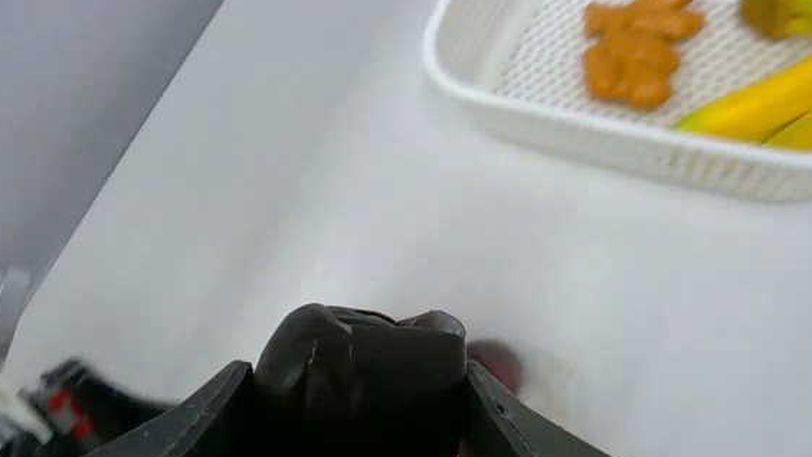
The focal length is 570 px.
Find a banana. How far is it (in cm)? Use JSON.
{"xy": [752, 113], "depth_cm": 37.1}
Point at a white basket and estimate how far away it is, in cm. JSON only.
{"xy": [506, 43], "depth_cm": 54.1}
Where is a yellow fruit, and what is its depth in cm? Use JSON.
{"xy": [809, 133], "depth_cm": 37.1}
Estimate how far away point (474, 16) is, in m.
0.51
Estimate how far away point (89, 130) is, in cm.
72.5
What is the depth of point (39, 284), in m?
0.67
